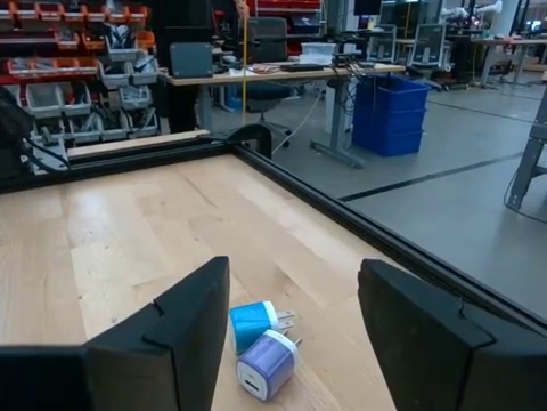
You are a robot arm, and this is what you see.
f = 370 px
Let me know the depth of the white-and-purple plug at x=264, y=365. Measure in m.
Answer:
0.240 m
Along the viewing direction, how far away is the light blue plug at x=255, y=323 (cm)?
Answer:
27.3 cm
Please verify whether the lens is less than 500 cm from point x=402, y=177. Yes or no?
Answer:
yes
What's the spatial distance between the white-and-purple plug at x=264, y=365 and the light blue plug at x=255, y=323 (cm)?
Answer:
3.8 cm
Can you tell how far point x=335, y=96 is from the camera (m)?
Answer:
3.128 m
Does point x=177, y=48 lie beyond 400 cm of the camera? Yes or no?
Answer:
no
